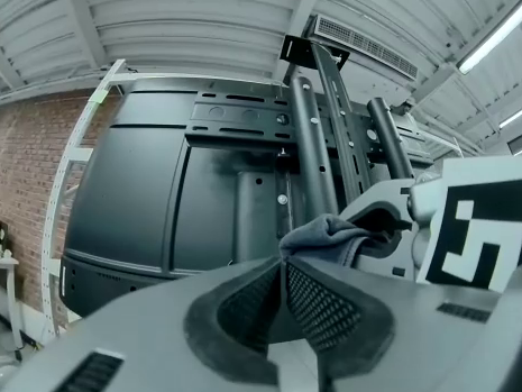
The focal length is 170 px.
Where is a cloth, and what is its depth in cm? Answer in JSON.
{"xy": [330, 238], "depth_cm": 14.1}
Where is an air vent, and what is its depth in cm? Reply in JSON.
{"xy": [330, 28], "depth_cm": 110.3}
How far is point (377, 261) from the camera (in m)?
0.126
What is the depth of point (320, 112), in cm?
37.5
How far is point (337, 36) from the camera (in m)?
1.140
